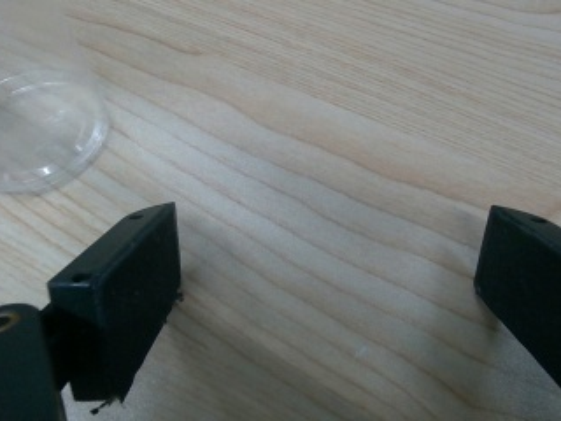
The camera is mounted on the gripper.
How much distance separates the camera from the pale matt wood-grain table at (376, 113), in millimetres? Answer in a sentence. Relative to the camera, the pale matt wood-grain table at (376, 113) sits at a depth of 129 millimetres.
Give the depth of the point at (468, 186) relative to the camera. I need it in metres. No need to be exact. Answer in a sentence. The point at (468, 186) is at a depth of 0.11 metres.
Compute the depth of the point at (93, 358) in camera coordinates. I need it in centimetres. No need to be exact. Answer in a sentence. From the viewpoint of this photo, the point at (93, 358) is 6 centimetres away.
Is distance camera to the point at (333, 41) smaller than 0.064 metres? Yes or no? No
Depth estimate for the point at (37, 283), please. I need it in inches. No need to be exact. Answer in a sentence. The z-distance from the camera to the point at (37, 283) is 4 inches.
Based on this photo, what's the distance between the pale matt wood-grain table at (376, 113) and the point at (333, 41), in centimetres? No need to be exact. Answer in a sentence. The direct distance between the pale matt wood-grain table at (376, 113) and the point at (333, 41) works out to 4 centimetres.
